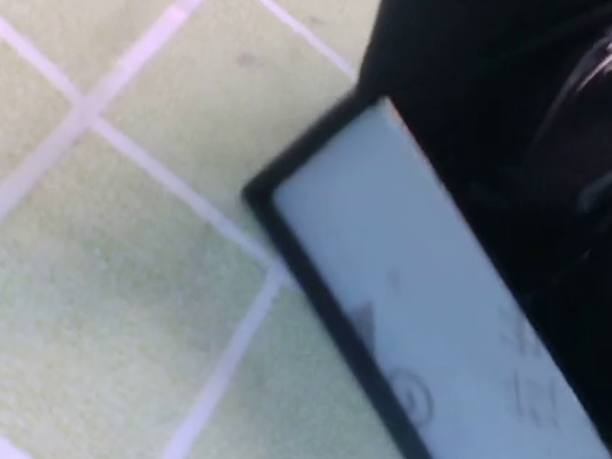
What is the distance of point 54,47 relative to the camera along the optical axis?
0.452 ft

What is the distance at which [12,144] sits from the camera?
0.13 m

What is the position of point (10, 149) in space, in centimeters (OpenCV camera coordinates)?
(-4.2, -1.1, 12.8)

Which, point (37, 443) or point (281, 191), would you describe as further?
point (281, 191)

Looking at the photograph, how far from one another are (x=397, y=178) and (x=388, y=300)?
0.065 ft

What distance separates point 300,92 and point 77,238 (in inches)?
2.14

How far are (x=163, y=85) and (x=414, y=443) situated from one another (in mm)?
72

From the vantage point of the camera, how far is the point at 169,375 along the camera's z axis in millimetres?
128

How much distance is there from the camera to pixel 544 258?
0.457 feet

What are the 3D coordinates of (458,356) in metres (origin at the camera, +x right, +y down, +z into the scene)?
(0.022, 0.019, 0.128)

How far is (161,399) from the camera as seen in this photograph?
0.413 feet

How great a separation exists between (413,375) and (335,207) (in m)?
0.03

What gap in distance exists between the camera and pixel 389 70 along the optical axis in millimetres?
126

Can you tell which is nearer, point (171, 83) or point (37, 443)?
point (37, 443)

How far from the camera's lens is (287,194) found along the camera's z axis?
144 mm

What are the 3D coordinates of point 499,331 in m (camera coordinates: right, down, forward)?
(0.027, 0.014, 0.123)

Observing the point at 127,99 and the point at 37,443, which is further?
the point at 127,99

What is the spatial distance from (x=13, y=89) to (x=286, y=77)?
51mm

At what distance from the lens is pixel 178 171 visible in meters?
0.14

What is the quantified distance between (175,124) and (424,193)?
1.79 inches

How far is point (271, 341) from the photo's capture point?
0.455 ft
